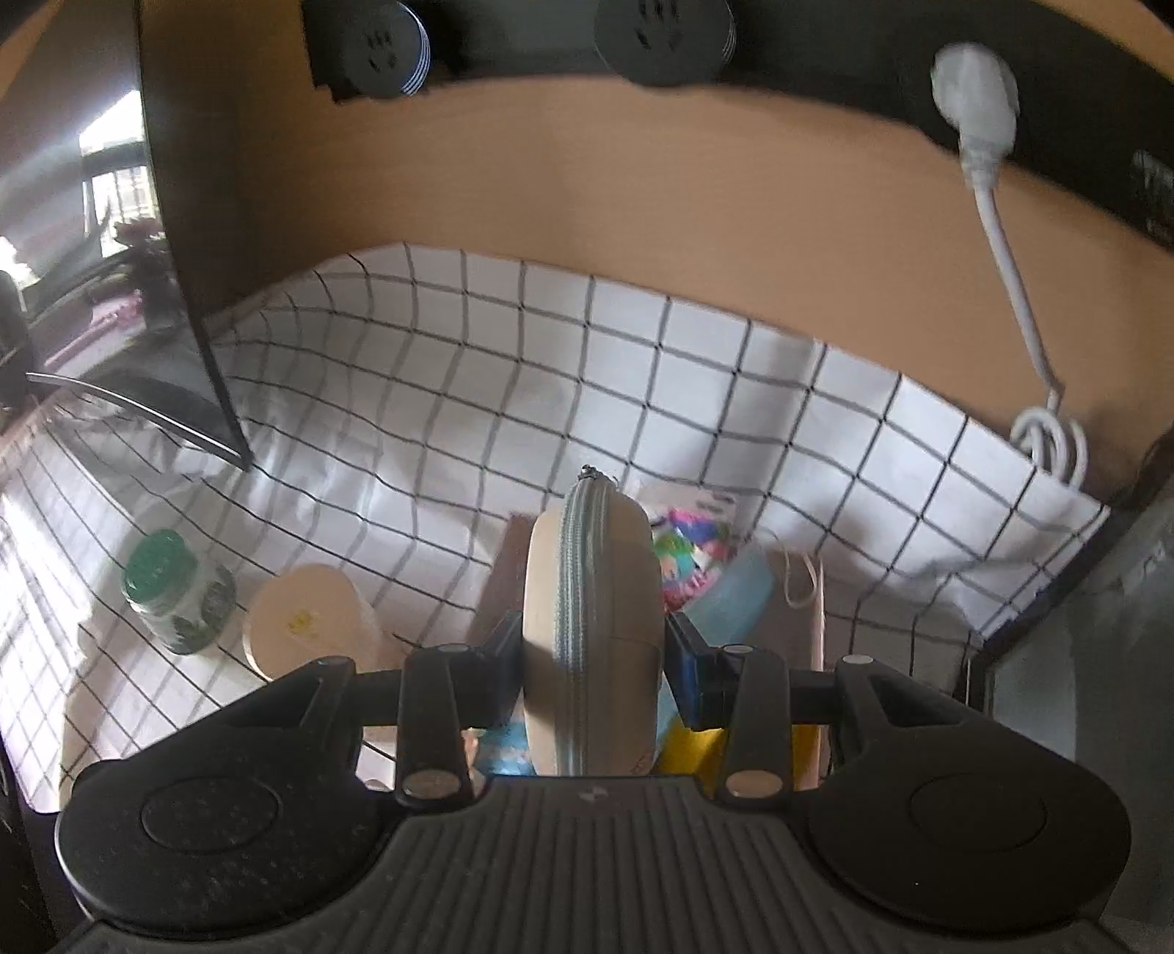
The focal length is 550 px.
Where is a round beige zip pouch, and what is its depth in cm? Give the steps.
Position in the image: (588, 632)
Edges: (522, 622), (665, 622)
Size in the image = 665 - 522 = 143 px
Real size: about 3.1 cm
Distance from the camera = focal length * real size / size in the image = 550 * 3.1 / 143 = 11.9 cm
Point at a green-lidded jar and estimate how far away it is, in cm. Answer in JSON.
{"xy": [177, 595], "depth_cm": 29.9}
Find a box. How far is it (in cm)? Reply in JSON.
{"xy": [800, 610], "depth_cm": 27.8}
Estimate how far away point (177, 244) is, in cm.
23.6
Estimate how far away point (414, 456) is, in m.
0.377
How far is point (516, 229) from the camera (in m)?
0.297
